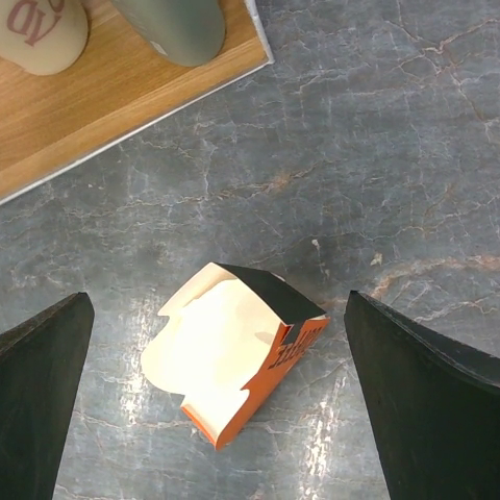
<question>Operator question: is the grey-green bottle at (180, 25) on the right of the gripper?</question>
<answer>No.</answer>
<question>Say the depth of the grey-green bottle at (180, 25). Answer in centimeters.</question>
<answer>~31.0cm.</answer>
